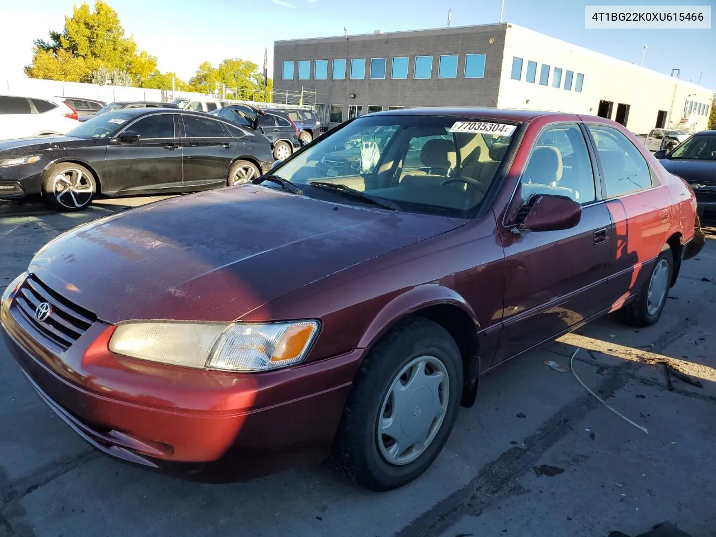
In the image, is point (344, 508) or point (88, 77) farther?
point (88, 77)

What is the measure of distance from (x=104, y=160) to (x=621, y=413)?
7.19 m

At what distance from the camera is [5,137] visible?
38.0 ft

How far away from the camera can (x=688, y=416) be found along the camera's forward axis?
10.3ft

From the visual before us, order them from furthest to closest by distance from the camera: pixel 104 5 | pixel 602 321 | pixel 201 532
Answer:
pixel 104 5, pixel 602 321, pixel 201 532

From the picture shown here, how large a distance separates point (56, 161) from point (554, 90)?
1507 inches

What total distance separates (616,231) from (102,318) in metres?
2.99

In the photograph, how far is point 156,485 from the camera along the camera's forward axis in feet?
7.57

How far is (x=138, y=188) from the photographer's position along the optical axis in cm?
802

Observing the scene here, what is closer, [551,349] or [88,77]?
[551,349]

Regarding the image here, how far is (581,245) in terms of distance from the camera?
312cm

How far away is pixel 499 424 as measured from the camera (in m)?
2.94

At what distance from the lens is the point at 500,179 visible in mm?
2752

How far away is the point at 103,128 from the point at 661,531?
8.33 meters

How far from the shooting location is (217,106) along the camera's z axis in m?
22.3

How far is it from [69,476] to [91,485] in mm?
128

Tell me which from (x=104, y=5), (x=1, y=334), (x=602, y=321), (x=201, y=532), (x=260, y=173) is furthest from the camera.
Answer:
(x=104, y=5)

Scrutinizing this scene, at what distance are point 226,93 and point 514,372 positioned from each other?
48.9 meters

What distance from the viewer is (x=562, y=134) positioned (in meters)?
3.27

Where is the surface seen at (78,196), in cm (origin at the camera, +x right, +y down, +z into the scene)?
(-389, -101, 751)

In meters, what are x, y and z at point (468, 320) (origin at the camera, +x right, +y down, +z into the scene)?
(0.51, 0.24, 2.49)

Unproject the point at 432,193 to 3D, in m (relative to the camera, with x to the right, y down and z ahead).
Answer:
(0.39, -0.40, 2.87)
